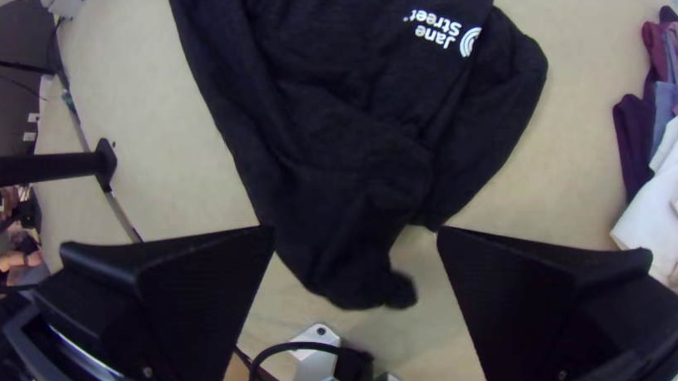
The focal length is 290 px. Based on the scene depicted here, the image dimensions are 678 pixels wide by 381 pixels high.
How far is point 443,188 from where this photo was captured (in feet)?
0.651

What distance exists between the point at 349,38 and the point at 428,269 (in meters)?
0.189

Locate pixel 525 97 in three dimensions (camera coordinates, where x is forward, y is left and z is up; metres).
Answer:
(0.170, -0.137, 0.066)

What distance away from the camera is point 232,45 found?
189 mm

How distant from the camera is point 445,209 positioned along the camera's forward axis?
204 mm

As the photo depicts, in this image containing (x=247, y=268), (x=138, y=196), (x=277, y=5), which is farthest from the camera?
(x=138, y=196)

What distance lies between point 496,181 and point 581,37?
0.175m

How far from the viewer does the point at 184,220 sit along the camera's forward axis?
0.250 meters

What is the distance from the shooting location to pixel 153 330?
0.152 feet

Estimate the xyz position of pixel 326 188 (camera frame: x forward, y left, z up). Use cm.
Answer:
(18.3, 0.8, 0.1)

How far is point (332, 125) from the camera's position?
183 millimetres

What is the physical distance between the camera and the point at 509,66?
167mm

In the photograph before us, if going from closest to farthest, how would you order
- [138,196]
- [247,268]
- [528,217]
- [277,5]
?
[247,268] → [277,5] → [528,217] → [138,196]

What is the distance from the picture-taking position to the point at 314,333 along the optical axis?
0.244m

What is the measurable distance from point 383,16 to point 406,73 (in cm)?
4.7

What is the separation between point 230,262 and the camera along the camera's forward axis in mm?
77

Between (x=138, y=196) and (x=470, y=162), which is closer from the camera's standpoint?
(x=470, y=162)

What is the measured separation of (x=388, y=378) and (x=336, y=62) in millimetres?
287

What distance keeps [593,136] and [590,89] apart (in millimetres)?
45

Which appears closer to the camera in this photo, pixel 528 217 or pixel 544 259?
pixel 544 259

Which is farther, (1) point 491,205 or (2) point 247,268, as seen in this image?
(1) point 491,205

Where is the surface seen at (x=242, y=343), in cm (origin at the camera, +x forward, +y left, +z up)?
(26.2, 10.4, -16.6)

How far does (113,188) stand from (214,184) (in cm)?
16.3
